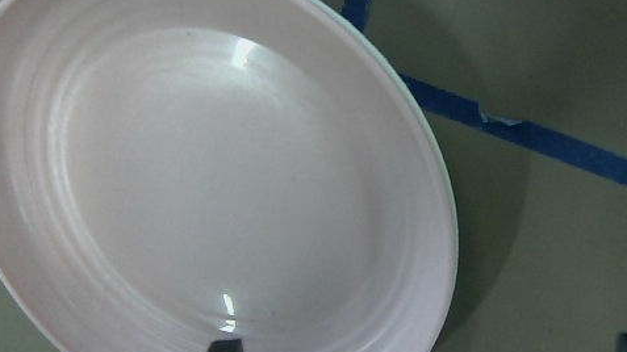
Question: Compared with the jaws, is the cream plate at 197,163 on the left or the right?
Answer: Left

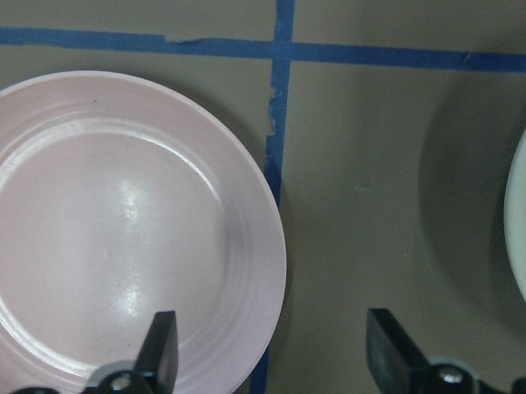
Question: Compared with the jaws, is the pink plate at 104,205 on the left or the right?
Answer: Left

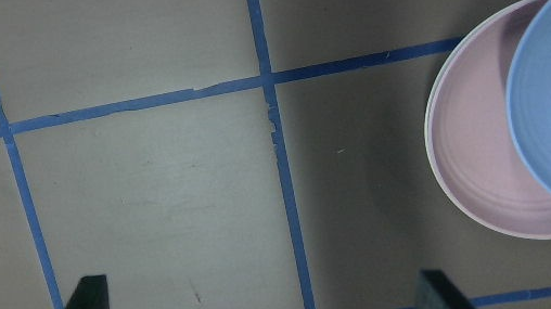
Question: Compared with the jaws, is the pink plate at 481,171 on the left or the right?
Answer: Right

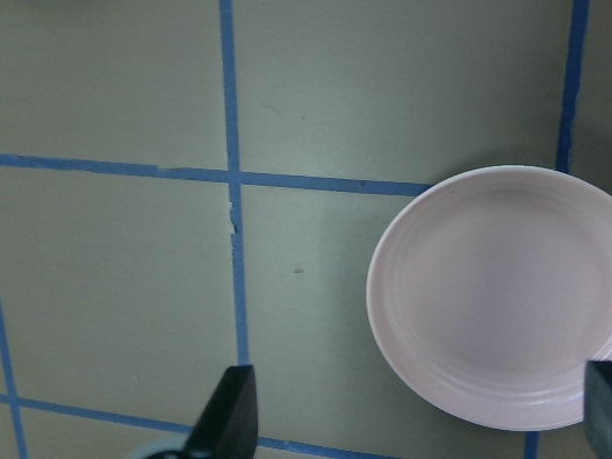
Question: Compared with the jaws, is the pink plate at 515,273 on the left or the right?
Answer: Right

